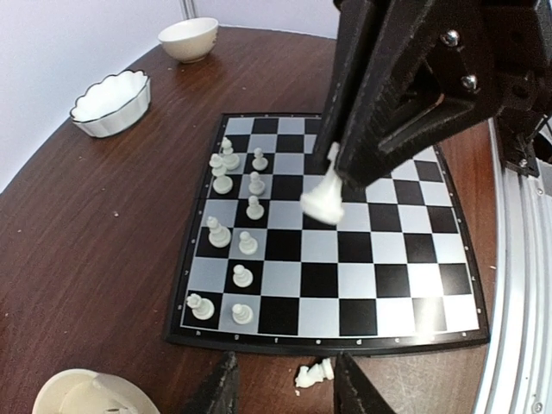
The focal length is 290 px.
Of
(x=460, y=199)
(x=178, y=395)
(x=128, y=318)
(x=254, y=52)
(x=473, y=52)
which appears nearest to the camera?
(x=473, y=52)

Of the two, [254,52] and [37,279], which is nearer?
[37,279]

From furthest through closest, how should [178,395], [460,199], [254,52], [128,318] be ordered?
[254,52] > [460,199] > [128,318] > [178,395]

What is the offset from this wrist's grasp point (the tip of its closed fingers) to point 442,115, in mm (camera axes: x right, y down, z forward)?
(62, -92, 5)

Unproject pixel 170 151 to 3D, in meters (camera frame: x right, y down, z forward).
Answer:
(-0.146, -0.082, 0.350)

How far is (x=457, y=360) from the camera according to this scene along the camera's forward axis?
20.1cm

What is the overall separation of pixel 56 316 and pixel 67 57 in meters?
0.476

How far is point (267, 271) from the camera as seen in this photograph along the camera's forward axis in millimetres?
241

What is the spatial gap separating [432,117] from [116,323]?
0.953ft

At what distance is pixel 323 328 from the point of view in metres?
0.212

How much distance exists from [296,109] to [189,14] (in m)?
0.540

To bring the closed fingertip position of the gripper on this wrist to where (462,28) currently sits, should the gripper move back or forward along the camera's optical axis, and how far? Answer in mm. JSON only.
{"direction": "back", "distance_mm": 21}

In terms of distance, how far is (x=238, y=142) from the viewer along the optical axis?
32.7cm

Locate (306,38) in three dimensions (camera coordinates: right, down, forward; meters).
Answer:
(0.048, -0.367, 0.528)

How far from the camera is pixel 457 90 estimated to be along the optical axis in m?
0.095

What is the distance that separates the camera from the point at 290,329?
213 millimetres

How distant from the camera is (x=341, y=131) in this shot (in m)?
0.104

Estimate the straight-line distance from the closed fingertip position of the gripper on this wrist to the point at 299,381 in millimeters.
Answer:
133

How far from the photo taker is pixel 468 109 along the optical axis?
0.094 m

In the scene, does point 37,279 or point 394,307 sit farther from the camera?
point 37,279

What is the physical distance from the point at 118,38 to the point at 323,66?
1.481ft

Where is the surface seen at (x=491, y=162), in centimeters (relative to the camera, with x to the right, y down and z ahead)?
(28.4, -7.1, 32.4)

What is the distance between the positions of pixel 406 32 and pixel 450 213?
0.240 m

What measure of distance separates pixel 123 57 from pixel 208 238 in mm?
543

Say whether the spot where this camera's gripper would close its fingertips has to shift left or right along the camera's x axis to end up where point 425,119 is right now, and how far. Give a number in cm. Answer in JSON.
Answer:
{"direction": "right", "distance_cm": 5.5}

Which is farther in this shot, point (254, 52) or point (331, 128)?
point (254, 52)

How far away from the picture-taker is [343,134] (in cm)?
10.5
